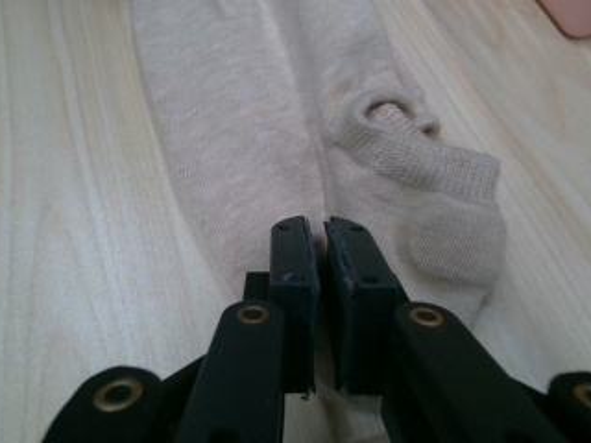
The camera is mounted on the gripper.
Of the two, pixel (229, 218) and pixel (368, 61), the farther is pixel (368, 61).
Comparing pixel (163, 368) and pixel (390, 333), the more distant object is pixel (163, 368).
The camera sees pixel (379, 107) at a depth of 12.0 cm.
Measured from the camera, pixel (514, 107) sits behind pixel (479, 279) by 4.5 cm.
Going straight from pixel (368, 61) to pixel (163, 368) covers 11.2 cm.
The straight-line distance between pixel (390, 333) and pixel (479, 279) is 3.9 cm.
